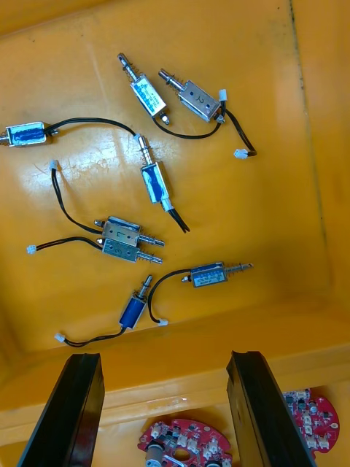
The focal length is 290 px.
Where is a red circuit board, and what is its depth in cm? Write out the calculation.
Location: (200, 443)
Opposite edges: (140, 442), (228, 442)
Apparent span = 228 - 140 = 88 px
Real span ~ 8.9 cm
Distance from the camera = focal length * real span / apparent span = 290 * 8.9 / 88 = 29.3 cm
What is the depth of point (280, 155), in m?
0.230
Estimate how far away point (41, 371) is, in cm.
24.9
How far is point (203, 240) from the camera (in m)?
0.248
